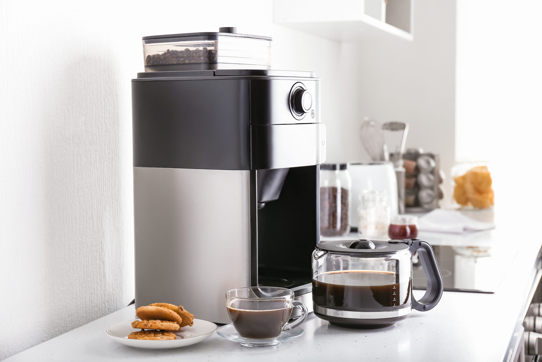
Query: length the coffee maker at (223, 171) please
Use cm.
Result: 41.8
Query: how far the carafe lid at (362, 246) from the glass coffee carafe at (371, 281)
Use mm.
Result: 53
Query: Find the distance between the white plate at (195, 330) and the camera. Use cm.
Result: 126.0
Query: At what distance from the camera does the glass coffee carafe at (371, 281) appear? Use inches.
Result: 51.6
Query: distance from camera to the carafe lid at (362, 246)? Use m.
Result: 1.332
